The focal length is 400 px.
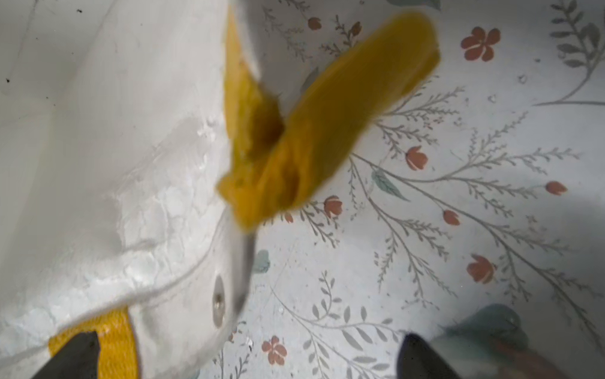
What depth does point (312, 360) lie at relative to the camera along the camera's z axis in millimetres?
253

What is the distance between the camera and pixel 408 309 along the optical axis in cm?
22.6

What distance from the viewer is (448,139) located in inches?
8.34

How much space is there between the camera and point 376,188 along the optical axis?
230mm

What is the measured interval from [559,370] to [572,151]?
86 millimetres

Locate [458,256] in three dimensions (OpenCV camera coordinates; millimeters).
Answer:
(74, 28, 213)

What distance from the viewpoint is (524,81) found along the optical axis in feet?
0.641

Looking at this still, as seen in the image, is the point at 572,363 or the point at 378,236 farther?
the point at 378,236

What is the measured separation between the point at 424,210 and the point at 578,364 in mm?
81

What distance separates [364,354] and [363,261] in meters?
0.045

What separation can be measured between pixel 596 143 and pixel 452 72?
0.064 m

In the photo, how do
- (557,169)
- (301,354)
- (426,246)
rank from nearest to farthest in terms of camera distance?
1. (557,169)
2. (426,246)
3. (301,354)

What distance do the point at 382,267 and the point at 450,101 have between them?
8.8 cm

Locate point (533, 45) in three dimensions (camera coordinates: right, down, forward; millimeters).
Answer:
(105, -62, 193)

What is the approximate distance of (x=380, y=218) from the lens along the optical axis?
0.230 meters

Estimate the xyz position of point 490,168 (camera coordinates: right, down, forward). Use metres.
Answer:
(0.087, -0.011, 0.204)

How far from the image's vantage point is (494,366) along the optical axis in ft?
0.640

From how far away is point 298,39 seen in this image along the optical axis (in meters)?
0.247

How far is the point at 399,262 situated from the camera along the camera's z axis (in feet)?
0.742

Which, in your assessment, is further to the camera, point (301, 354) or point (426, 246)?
point (301, 354)

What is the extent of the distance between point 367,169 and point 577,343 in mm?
110

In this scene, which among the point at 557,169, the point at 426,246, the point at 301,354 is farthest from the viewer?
the point at 301,354
